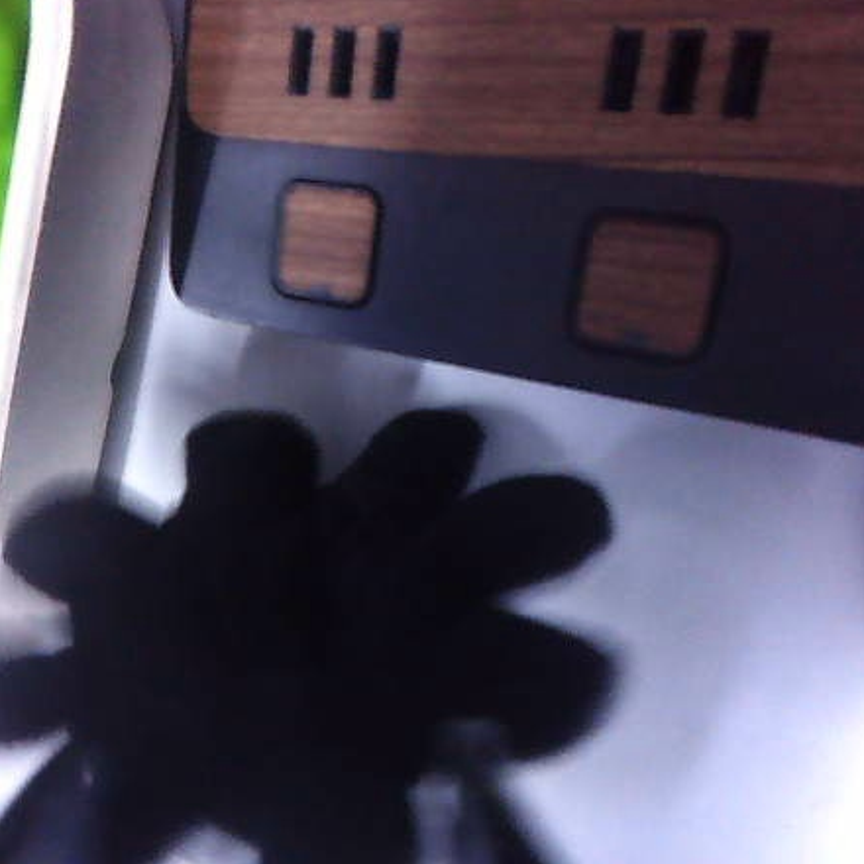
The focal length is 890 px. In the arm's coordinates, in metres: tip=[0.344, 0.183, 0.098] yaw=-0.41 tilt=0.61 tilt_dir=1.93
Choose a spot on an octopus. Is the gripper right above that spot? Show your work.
Octopus: at (323, 611)
Spot straight below the gripper: (367, 657)
Error right in the image ≈ -0.007 m
Error up in the image ≈ 0.004 m
Image right, in the arm's axes = (cos(yaw), sin(yaw)) = (cos(-0.41), sin(-0.41)) = (0.917, -0.399)
Image up, in the arm's axes = (-sin(yaw), cos(yaw)) = (0.399, 0.917)
Move = error right × image right + error up × image up = -0.007 × (0.917, -0.399) + 0.004 × (0.399, 0.917) = (-0.005, 0.006) m
Goal = tip + move = (0.344, 0.183) + (-0.005, 0.006) = (0.339, 0.189) m
Distance to move = √((-0.005)² + 0.006²) = 0.008 m
Lined up (within 0.02 m)? 0.008 < 0.02, so yes
